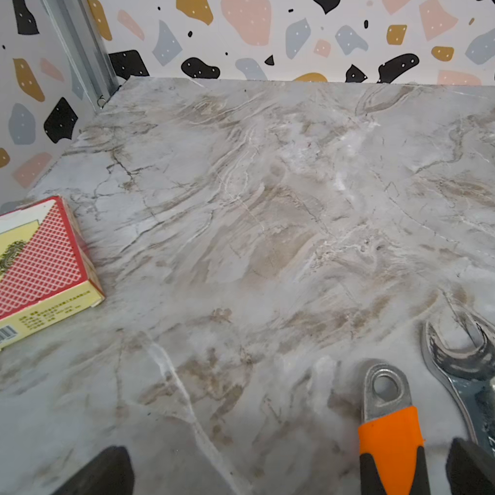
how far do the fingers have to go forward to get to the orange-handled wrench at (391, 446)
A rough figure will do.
Approximately 3 cm
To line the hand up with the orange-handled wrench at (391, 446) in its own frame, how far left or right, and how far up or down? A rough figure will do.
Right by 4 cm, down by 4 cm
